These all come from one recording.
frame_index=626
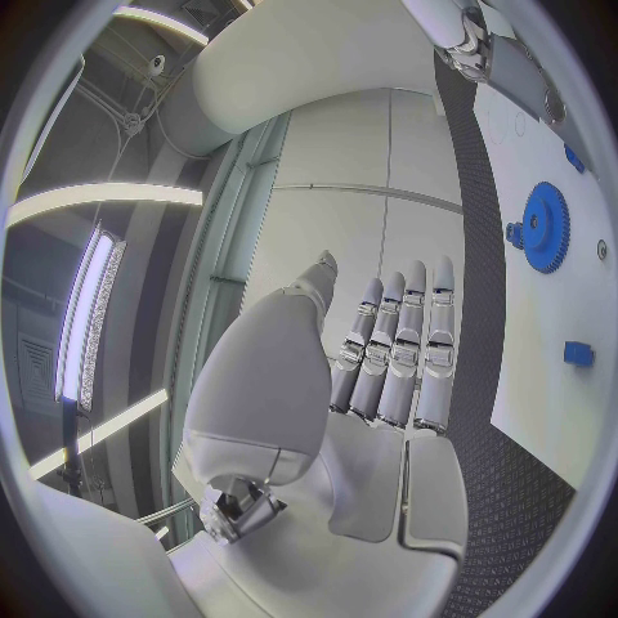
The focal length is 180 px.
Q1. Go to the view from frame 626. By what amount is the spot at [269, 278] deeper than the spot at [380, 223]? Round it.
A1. 0.3 m.

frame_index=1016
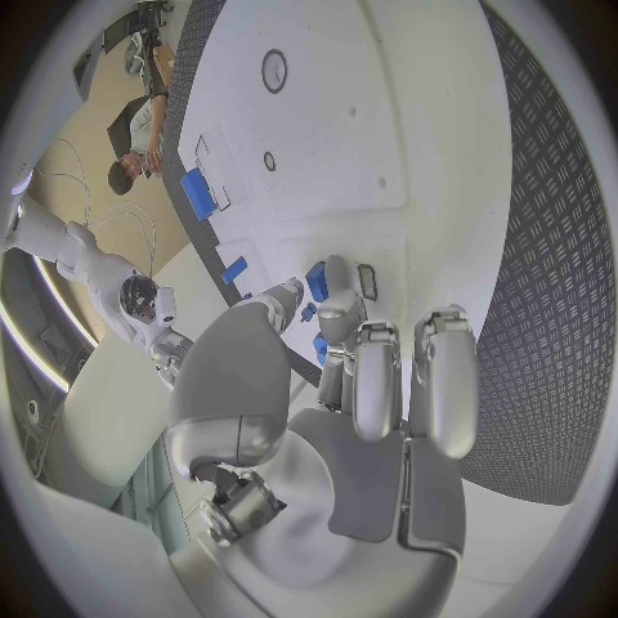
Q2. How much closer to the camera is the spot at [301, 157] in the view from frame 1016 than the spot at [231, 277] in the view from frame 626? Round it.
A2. 1.5 m.

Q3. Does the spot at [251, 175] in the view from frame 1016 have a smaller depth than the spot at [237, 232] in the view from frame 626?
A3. Yes.

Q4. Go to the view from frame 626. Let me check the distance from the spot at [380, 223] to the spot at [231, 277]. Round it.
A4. 1.4 m.

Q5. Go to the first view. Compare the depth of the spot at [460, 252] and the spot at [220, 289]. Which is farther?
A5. The spot at [220, 289].

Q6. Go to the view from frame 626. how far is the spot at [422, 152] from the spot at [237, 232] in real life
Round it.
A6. 1.7 m.

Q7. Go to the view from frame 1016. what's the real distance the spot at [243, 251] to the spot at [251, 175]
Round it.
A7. 0.1 m.

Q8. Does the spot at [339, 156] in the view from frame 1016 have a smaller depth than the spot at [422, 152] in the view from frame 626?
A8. Yes.

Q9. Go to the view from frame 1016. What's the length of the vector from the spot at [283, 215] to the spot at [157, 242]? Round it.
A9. 1.4 m.

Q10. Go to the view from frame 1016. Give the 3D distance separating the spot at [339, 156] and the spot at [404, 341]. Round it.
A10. 0.1 m.

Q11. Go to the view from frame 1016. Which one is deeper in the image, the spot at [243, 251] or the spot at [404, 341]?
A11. The spot at [243, 251].

